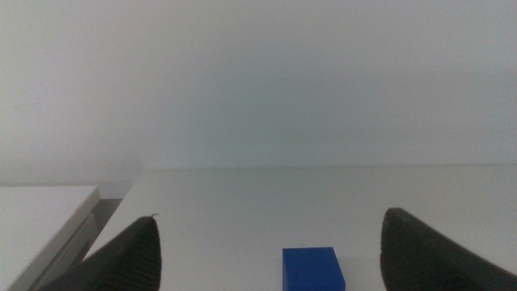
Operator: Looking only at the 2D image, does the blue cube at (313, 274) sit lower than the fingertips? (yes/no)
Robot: Yes.
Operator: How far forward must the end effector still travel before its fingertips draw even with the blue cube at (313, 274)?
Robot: I'd say 16.7 centimetres.
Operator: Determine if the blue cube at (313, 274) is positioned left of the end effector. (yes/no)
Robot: No.
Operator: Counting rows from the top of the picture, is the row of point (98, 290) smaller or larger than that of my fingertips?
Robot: The row number is larger for point (98, 290).
